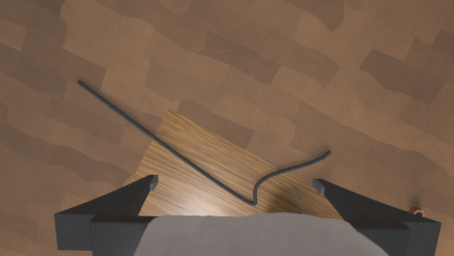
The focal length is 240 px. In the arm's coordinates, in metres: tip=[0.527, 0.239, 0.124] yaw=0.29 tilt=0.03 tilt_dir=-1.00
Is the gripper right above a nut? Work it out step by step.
Nut: at (417, 211)
Spot straight below the gripper: (223, 128)
Gap right in the image ≈ 0.279 m
Gap up in the image ≈ -0.114 m
Image right, in the arm's axes = (cos(yaw), sin(yaw)) = (cos(0.29), sin(0.29)) = (0.958, 0.286)
Image up, in the arm's axes = (-sin(yaw), cos(yaw)) = (-0.286, 0.958)
Move = gap right × image right + gap up × image up = 0.279 × (0.958, 0.286) + (-0.114) × (-0.286, 0.958) = (0.300, -0.029) m
Target = tip + move = (0.527, 0.239) + (0.300, -0.029) = (0.827, 0.210) m
Length of the move = √(0.300² + (-0.029)²) = 0.301 m
Lined up (within 0.02 m)? 0.301 ≥ 0.02, so no
